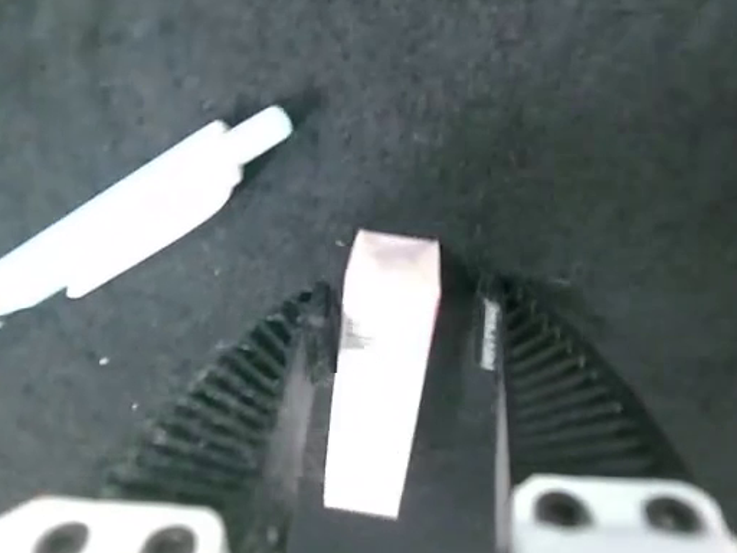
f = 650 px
Does the pinkish-white eraser at (377,396) fit in 4 centimeters of space side to side? (Y/N)
Answer:
Y.
how far away is the pinkish-white eraser at (377,396) from the camera in this shot
Report lengths in centimeters. Digits only.
Answer:
12.9
